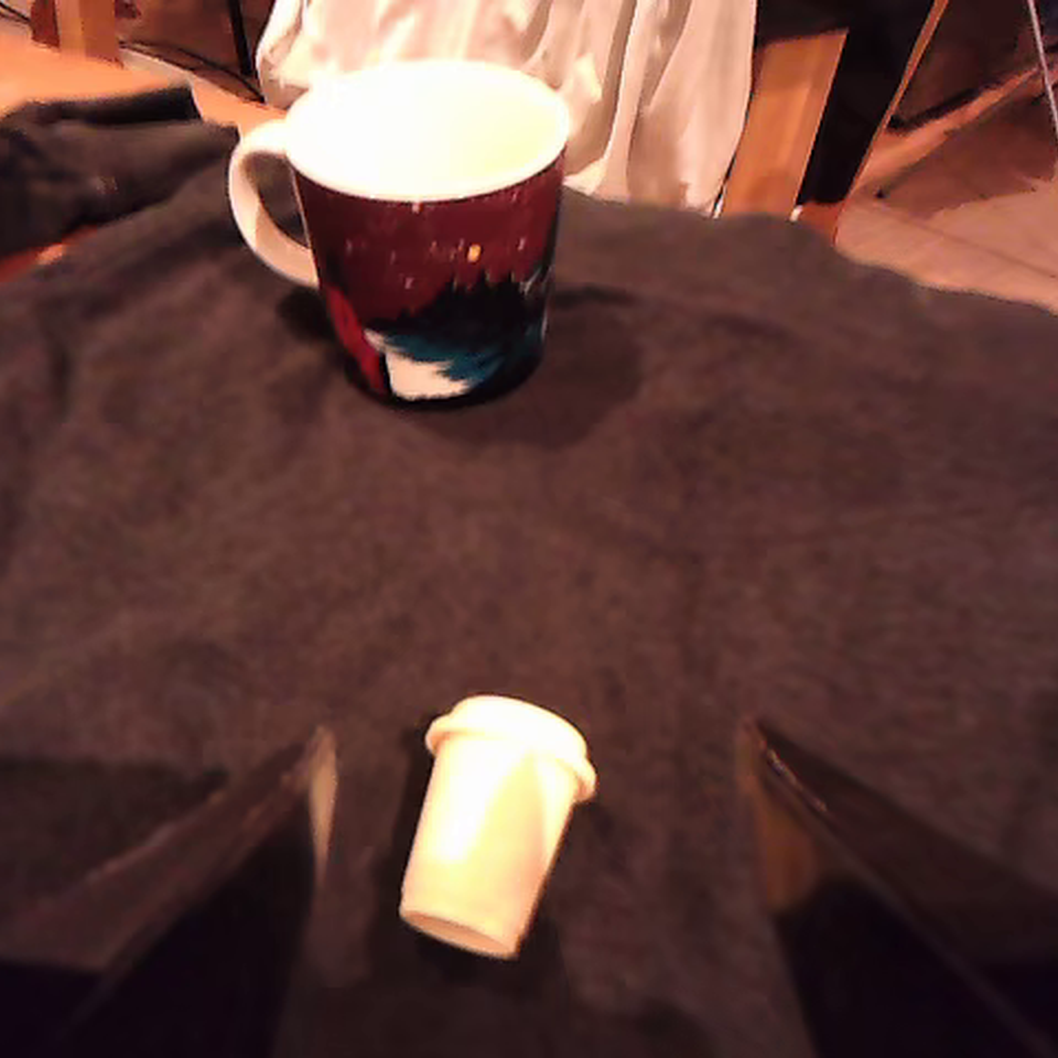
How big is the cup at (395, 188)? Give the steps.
Actual span: about 10.3 cm
Endpoints: (378, 393), (407, 63)
Apparent span = sqrt((407 - 378)^2 + (393 - 63)^2) = 331 px
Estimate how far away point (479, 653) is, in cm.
25.0
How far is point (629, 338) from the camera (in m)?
0.335
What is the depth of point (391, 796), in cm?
22.4
